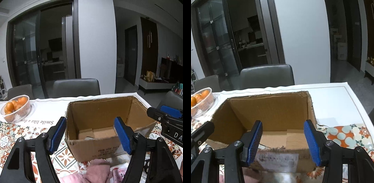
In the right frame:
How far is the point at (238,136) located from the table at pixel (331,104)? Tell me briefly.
It's about 36.9 centimeters.
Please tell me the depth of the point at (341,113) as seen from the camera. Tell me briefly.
About 35.6 centimeters.
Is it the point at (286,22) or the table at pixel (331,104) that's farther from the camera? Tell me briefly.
It would be the point at (286,22).
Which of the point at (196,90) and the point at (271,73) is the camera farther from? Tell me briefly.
The point at (196,90) is the farther one.
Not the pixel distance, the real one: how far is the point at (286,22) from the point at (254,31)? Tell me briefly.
The distance is about 272.4 centimeters.
